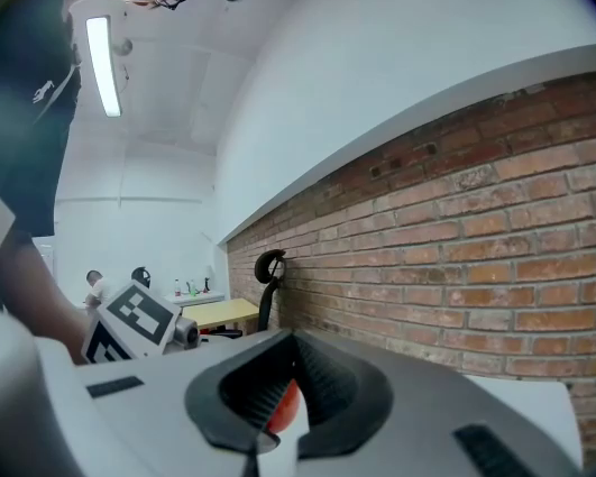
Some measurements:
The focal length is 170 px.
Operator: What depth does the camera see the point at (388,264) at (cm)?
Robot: 47.6 cm.
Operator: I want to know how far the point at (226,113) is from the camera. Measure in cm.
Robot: 187.3 cm.
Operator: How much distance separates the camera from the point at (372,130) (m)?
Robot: 0.387 m.
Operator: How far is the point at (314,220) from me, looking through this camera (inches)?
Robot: 30.2 in.
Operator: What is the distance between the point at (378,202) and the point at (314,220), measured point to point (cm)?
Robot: 31.6 cm.
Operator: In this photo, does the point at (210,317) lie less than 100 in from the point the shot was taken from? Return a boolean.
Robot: True
